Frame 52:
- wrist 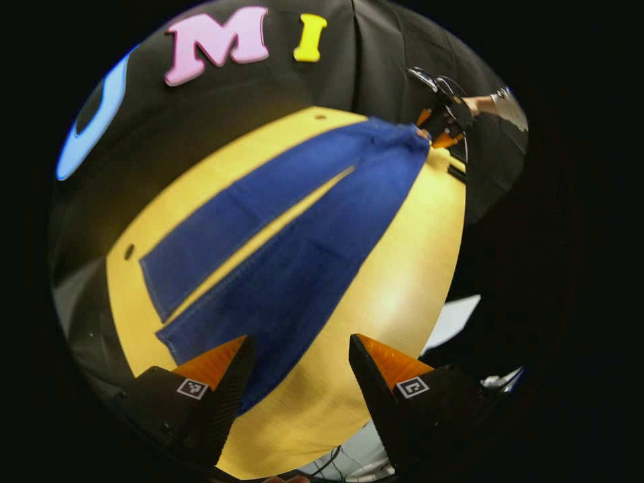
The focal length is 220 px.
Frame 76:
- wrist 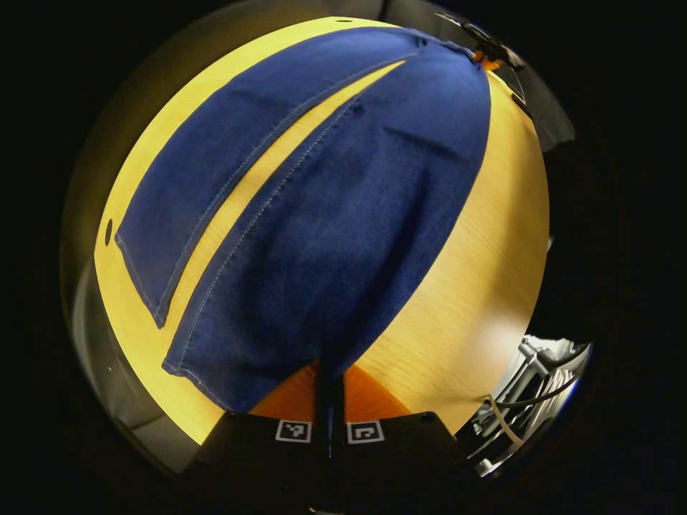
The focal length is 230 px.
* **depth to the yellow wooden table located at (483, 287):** 16 cm.
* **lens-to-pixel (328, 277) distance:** 16 cm.
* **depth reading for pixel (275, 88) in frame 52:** 52 cm.
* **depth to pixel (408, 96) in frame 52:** 70 cm.
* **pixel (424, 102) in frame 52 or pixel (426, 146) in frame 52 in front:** Pixel (426, 146) in frame 52.
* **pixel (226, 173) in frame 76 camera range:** 17 cm.
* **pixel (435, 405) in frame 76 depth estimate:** 15 cm.
